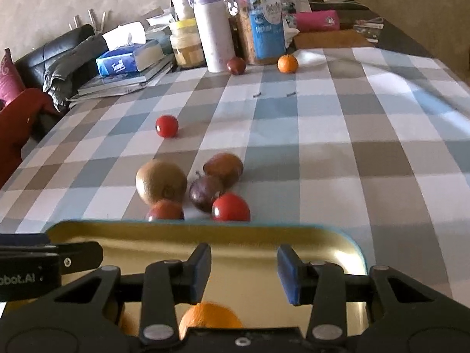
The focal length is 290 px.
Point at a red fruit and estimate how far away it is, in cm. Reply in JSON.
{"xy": [229, 207], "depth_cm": 24.8}
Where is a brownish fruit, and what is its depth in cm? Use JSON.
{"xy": [225, 165], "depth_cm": 29.6}
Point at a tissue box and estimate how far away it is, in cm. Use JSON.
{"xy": [135, 57], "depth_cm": 61.9}
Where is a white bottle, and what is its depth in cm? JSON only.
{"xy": [210, 9], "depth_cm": 49.3}
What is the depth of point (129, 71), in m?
0.653
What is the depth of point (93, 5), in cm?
150.8
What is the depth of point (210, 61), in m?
0.572
